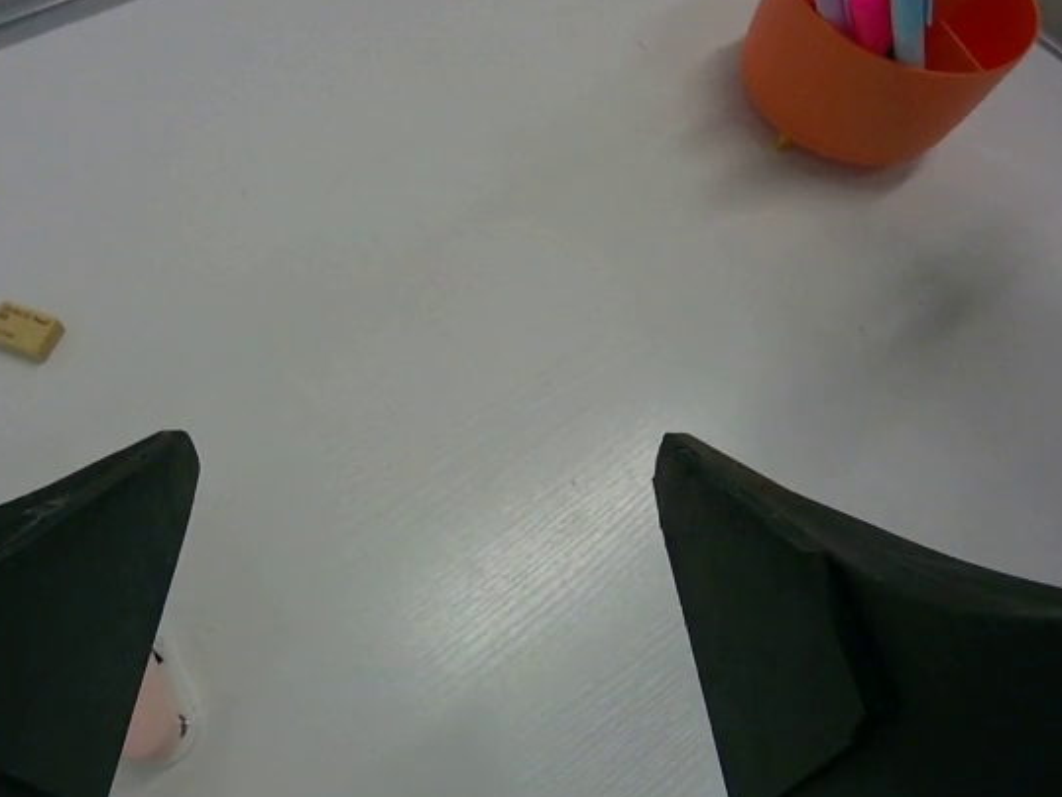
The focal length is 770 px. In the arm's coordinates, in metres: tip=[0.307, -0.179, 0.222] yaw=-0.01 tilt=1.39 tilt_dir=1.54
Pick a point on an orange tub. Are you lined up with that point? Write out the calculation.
Orange tub: pixel (850, 105)
Spot straight below the gripper: (402, 637)
Gap right in the image: about 0.253 m
Gap up in the image: about 0.287 m
Image right, in the arm's axes = (cos(yaw), sin(yaw)) = (cos(-0.01), sin(-0.01)) = (1.000, -0.010)
Image up, in the arm's axes = (-sin(yaw), cos(yaw)) = (0.010, 1.000)
Move = gap right * image right + gap up * image up = 0.253 * (1.000, -0.010) + 0.287 * (0.010, 1.000) = (0.256, 0.284) m
Goal = tip + move = (0.307, -0.179) + (0.256, 0.284) = (0.563, 0.105) m
Distance to move = sqrt(0.256^2 + 0.284^2) = 0.382 m
Lined up (within 0.02 m)? 0.382 >= 0.02, so no
